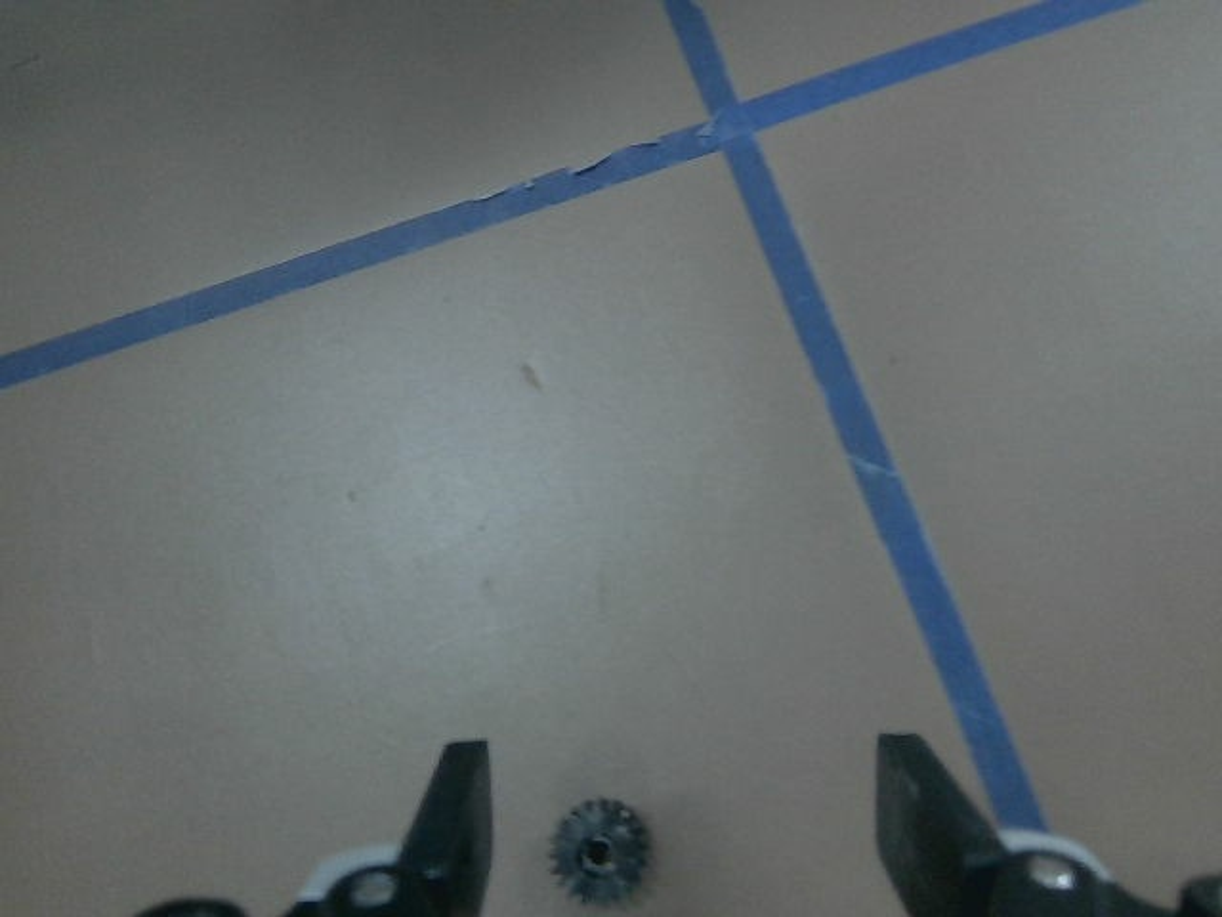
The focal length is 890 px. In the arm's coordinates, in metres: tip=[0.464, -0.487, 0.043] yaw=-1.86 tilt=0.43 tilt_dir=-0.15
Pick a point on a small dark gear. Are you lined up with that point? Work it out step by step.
Small dark gear: at (600, 845)
Going straight down, the gripper lands at: (681, 770)
Offset right in the image ≈ -0.019 m
Offset up in the image ≈ -0.015 m
Image right, in the arm's axes = (cos(yaw), sin(yaw)) = (cos(-1.86), sin(-1.86)) = (-0.285, -0.958)
Image up, in the arm's axes = (-sin(yaw), cos(yaw)) = (0.958, -0.285)
Move = offset right × image right + offset up × image up = -0.019 × (-0.285, -0.958) + (-0.015) × (0.958, -0.285) = (-0.009, 0.022) m
Goal = tip + move = (0.464, -0.487) + (-0.009, 0.022) = (0.455, -0.465) m
Distance to move = √((-0.009)² + 0.022²) = 0.024 m
Lined up (within 0.02 m)? 0.024 ≥ 0.02, so no
